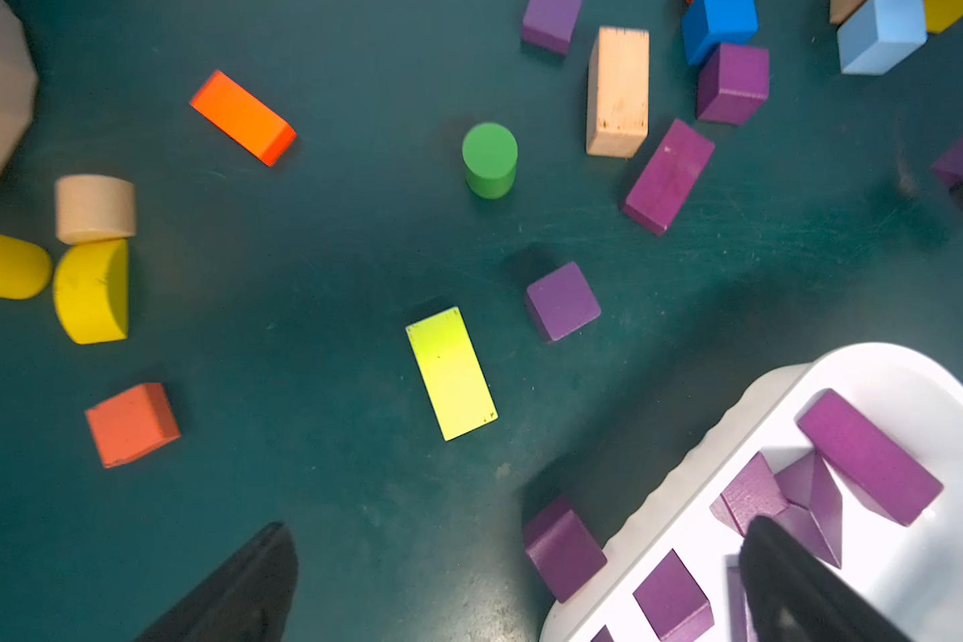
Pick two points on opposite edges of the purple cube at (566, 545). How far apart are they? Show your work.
Actual size: about 3.0 cm
Edge pixels: (536, 568), (588, 529)
Size in the image = sqrt((588 - 536)^2 + (568 - 529)^2) = 65 px
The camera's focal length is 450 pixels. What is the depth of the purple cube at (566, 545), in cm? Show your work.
Depth = focal length * actual size / size in the image = 450 * 3.0 / 65 = 20.8 cm
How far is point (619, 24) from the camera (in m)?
0.287
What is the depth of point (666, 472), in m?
0.249
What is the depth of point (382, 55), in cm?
27.5
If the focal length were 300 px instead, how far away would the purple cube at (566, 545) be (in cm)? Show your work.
Depth = focal length * actual size / size in the image = 300 * 3.0 / 65 = 13.8 cm
